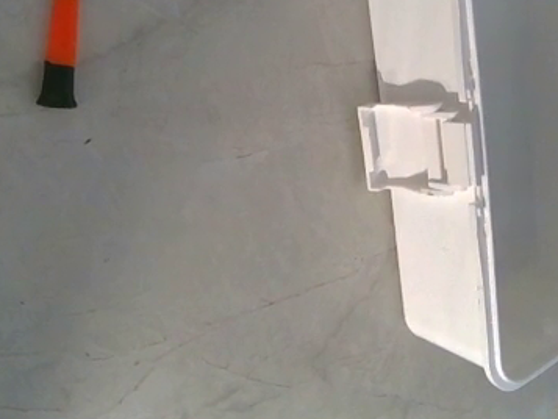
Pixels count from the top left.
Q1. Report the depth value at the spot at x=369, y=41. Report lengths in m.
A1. 0.338

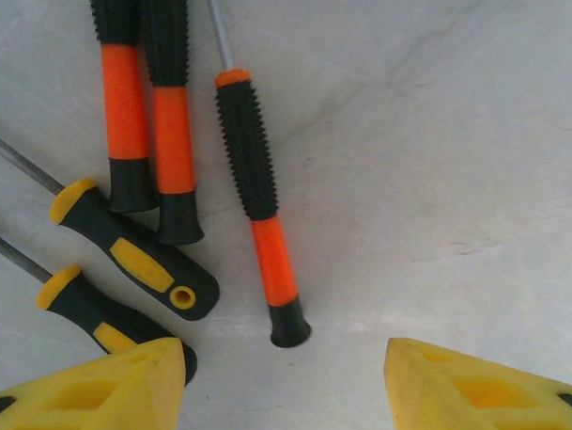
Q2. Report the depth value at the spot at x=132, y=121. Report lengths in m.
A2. 0.110

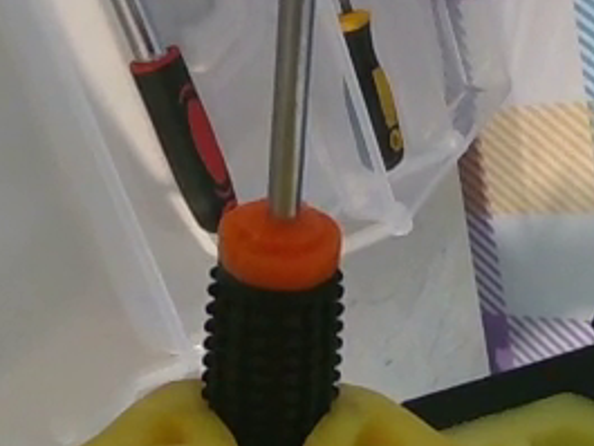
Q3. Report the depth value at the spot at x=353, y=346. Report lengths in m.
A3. 0.538

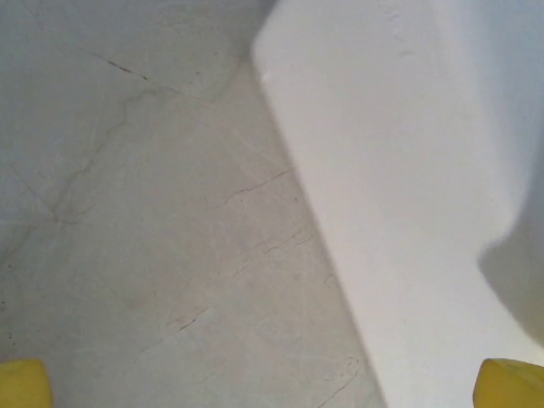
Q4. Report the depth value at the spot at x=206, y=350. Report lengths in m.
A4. 0.191

